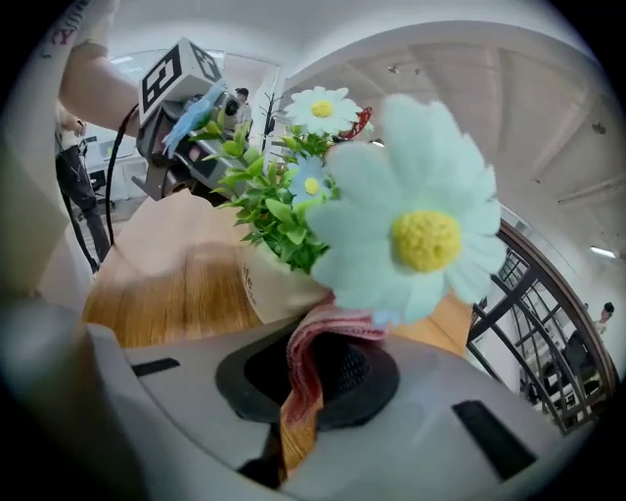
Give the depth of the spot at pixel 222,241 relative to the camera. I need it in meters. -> 0.212 metres
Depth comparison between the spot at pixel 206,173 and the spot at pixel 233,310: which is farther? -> the spot at pixel 233,310
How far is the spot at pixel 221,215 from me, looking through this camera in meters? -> 0.266 metres
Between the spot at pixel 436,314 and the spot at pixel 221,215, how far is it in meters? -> 0.432 metres
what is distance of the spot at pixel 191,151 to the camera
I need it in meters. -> 0.093 metres
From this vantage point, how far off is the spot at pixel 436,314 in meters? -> 0.191 metres
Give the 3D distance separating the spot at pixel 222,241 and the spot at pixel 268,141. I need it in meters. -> 2.712 metres
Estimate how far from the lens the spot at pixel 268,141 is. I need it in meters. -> 2.156 metres
